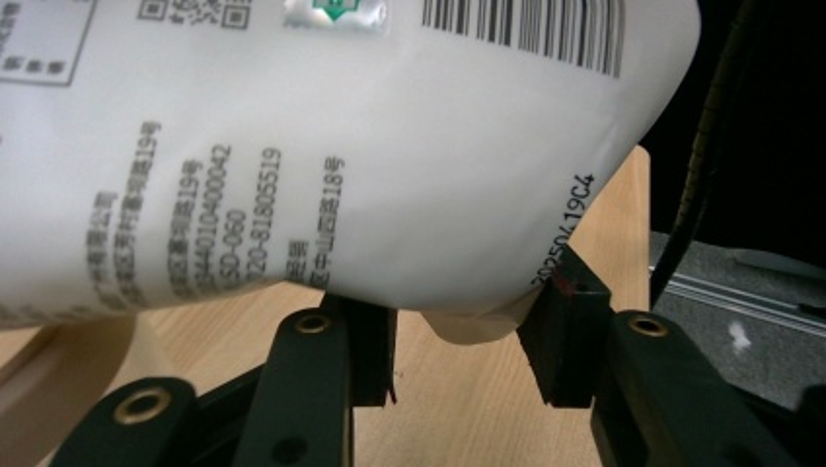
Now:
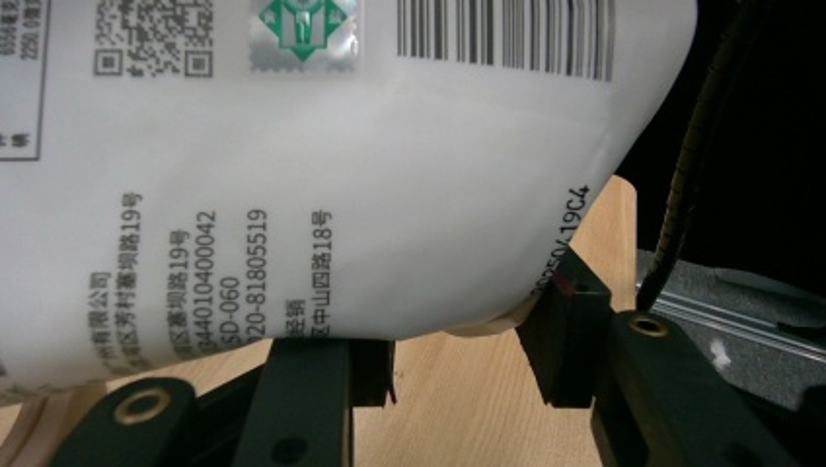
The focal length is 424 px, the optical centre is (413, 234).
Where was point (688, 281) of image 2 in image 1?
[705, 263]
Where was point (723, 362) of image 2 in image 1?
[743, 345]
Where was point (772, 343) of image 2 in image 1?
[794, 325]
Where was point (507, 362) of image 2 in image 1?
hidden
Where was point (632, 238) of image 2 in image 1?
[646, 199]
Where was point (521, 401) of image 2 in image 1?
hidden
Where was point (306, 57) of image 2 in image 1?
moved
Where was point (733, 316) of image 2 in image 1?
[752, 298]
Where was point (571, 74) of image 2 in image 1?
moved
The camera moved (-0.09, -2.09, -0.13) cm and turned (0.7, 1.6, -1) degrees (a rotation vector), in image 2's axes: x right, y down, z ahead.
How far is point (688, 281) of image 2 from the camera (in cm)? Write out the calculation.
Same point in image 1: (705, 263)
Lens distortion: small
With the camera's turn undone = (705, 263) rotated by (-0.7, -1.6, 1) degrees = (688, 273)
Shift in y = 273 - 281 = -8 px, too small to triangulate
Estimated depth ~ 115.7 cm
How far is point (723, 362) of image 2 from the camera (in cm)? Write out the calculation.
Same point in image 1: (743, 345)
Lens distortion: small
With the camera's turn undone = (743, 345) rotated by (-0.7, -1.6, 1) degrees = (723, 354)
Shift in y = 354 - 362 = -8 px, too small to triangulate
Estimated depth ~ 96.0 cm
